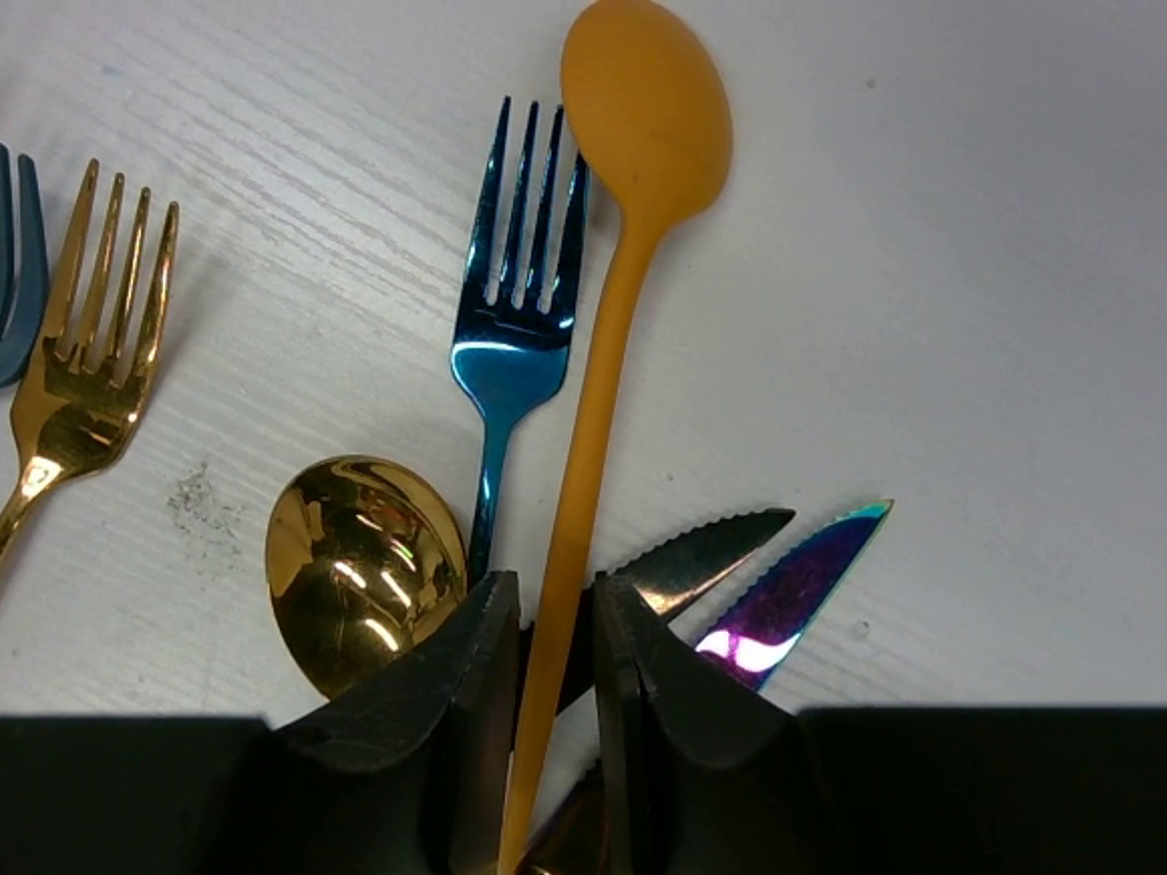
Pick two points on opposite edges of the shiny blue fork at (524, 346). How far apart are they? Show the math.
Physical size ≈ 2.3 cm
Edge pixels: (455, 335), (568, 354)
Size in the image = sqrt((568 - 455)^2 + (354 - 335)^2) = 115 px
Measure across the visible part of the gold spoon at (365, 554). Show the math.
Physical size ≈ 3.7 cm
Edge pixels: (274, 613), (446, 504)
Size in the image = sqrt((446 - 274)^2 + (613 - 504)^2) = 204 px
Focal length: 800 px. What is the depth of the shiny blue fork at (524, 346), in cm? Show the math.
Depth = focal length * physical size / size in the image = 800 * 2.3 / 115 = 16.0 cm
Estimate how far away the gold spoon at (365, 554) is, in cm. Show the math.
Depth = focal length * physical size / size in the image = 800 * 3.7 / 204 = 14.5 cm
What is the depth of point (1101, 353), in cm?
17.1
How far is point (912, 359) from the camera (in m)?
0.168
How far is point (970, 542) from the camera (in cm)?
17.1
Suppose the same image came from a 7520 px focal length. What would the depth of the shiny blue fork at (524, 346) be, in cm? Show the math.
Depth = focal length * physical size / size in the image = 7520 * 2.3 / 115 = 150.4 cm
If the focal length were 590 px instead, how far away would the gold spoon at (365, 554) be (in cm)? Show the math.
Depth = focal length * physical size / size in the image = 590 * 3.7 / 204 = 10.7 cm
